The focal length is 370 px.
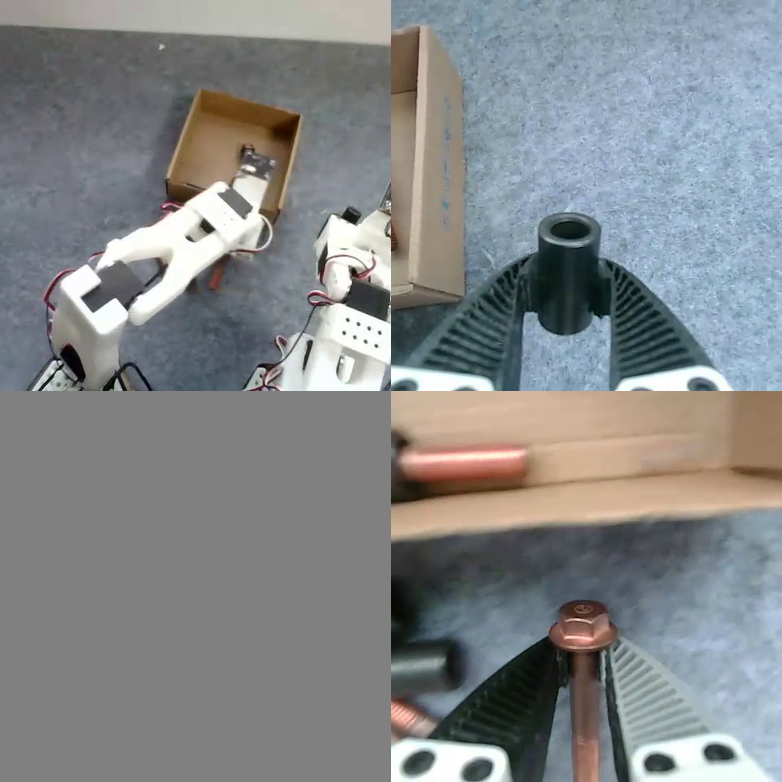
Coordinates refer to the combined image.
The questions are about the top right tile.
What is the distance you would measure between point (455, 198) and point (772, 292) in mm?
183

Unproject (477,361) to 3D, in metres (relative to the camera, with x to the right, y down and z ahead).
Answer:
(-0.024, 0.036, 0.080)

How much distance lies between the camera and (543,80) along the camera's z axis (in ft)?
0.85

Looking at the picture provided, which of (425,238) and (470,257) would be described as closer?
(425,238)

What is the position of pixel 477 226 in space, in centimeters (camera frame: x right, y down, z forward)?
(-6.7, 1.9, 22.4)

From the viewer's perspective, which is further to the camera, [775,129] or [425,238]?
[775,129]

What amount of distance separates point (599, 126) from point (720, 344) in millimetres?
146

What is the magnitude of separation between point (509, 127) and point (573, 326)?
164mm

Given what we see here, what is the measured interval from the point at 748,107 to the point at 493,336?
21.7 cm

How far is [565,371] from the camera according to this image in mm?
190

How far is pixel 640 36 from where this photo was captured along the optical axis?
0.27 metres

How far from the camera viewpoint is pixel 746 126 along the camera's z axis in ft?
0.77

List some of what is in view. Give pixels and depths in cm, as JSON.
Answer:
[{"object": "sleeve", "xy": [568, 260], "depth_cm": 10.6}]

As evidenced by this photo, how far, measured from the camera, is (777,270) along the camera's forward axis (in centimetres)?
20.1

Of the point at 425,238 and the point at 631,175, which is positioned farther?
the point at 631,175

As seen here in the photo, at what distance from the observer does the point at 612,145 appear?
0.776 ft

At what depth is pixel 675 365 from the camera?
0.261 feet

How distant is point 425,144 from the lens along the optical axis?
18.7 cm
